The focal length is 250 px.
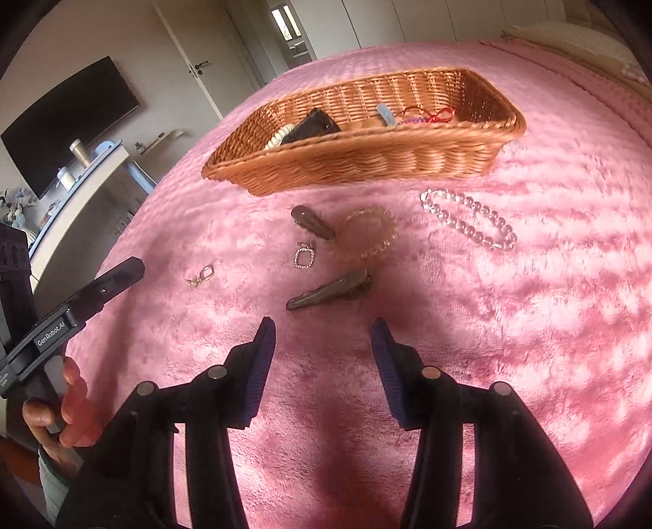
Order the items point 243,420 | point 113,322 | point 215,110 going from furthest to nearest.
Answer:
point 215,110 > point 113,322 > point 243,420

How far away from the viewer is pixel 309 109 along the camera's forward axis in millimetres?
299

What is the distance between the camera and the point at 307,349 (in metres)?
0.14

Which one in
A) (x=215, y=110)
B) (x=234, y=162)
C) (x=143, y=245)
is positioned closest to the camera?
(x=234, y=162)

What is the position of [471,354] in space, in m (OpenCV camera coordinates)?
(0.073, 0.045, 0.104)

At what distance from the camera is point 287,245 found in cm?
19.4

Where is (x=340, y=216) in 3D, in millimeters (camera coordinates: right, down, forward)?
(12, -38, 194)

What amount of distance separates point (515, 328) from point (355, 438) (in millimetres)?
99

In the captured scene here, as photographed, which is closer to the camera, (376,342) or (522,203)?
(376,342)

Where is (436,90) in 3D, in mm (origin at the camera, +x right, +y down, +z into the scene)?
(137, -214, 230)

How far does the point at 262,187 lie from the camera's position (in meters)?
0.24

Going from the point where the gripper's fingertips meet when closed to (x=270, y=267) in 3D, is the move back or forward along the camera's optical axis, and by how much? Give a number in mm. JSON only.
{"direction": "forward", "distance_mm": 57}

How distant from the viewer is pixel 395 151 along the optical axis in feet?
0.52

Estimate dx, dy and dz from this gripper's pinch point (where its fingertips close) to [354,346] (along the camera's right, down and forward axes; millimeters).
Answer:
(15, 7, 0)

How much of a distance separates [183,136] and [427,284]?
2133mm

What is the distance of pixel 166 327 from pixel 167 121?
2001 millimetres

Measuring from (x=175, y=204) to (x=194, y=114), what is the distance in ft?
6.30

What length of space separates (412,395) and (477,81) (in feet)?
0.89

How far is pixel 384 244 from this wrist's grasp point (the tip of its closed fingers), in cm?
7.1

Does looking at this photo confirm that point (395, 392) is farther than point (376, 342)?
No

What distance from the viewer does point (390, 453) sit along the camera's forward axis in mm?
89

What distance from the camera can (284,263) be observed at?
183mm

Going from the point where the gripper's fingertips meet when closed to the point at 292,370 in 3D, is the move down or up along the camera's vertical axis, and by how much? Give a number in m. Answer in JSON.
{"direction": "down", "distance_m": 0.023}

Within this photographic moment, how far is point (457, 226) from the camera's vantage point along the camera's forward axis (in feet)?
0.50

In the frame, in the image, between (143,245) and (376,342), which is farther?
(143,245)

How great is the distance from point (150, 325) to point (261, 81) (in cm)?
384.2

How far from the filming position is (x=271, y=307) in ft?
0.53
